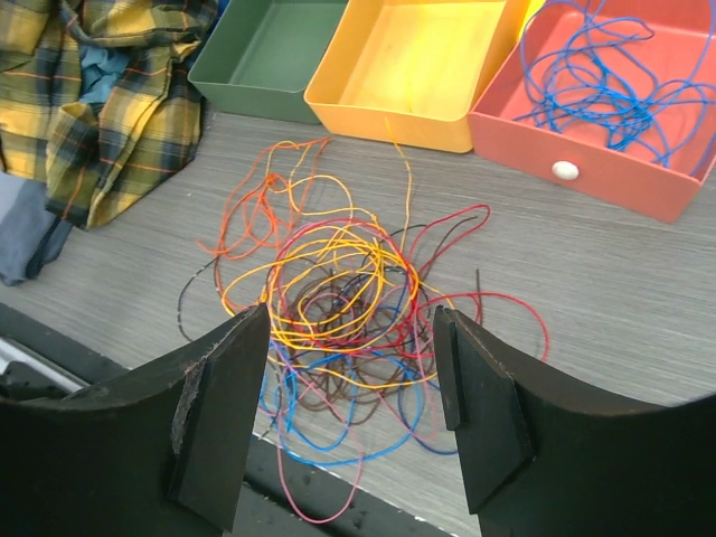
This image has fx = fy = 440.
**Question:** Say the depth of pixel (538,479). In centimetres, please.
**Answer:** 7 centimetres.

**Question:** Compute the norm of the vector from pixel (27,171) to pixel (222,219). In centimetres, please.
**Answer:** 28 centimetres.

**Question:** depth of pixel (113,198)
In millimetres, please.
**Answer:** 563 millimetres.

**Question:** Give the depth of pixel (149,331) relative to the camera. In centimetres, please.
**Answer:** 49 centimetres.

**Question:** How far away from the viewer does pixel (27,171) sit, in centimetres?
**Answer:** 56 centimetres.

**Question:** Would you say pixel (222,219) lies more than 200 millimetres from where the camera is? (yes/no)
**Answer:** Yes.

